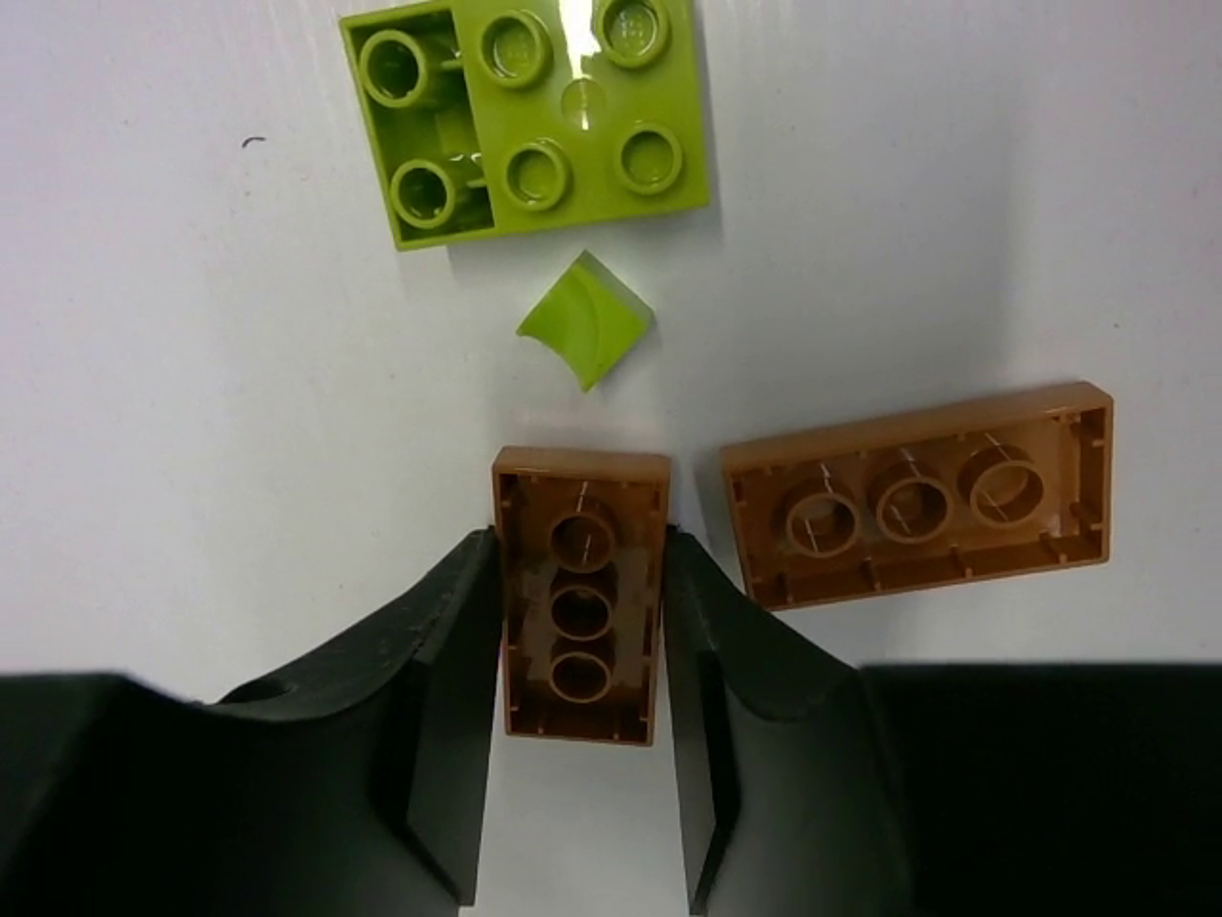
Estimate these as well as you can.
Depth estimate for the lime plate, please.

Around 0.103 metres.

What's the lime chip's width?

0.016 metres, roughly.

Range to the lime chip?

Roughly 0.123 metres from the viewpoint.

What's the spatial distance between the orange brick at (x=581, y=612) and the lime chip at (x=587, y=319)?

Somewhere around 0.057 metres.

